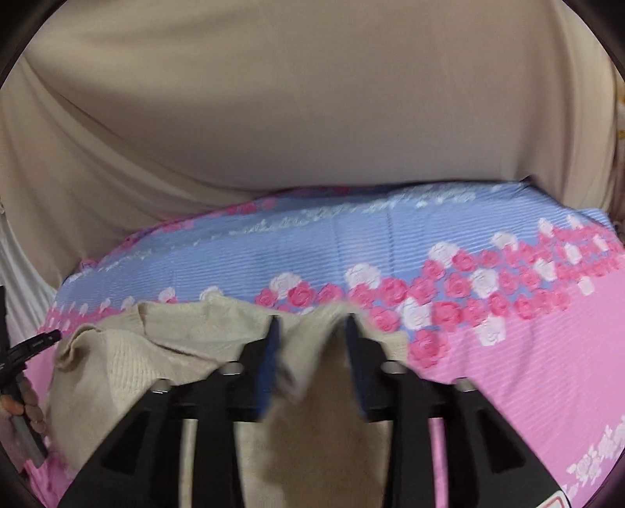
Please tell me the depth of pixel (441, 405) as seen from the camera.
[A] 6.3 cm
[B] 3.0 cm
[A] 6.3 cm
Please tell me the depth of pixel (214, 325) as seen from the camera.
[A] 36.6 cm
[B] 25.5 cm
[B] 25.5 cm
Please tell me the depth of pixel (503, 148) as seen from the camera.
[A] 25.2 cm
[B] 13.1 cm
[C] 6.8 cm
[A] 25.2 cm
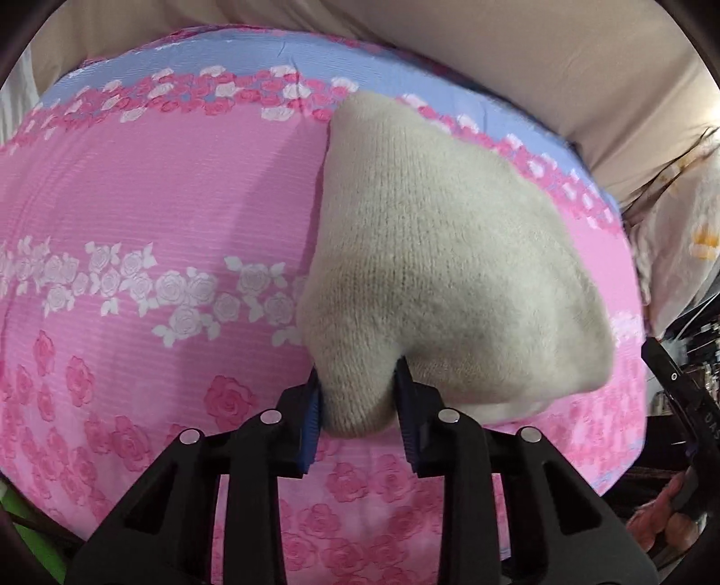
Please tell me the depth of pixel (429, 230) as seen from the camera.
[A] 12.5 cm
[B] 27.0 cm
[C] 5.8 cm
[A] 12.5 cm
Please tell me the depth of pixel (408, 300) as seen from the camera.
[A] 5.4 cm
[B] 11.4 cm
[B] 11.4 cm
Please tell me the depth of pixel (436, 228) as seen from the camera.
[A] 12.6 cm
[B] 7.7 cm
[A] 12.6 cm
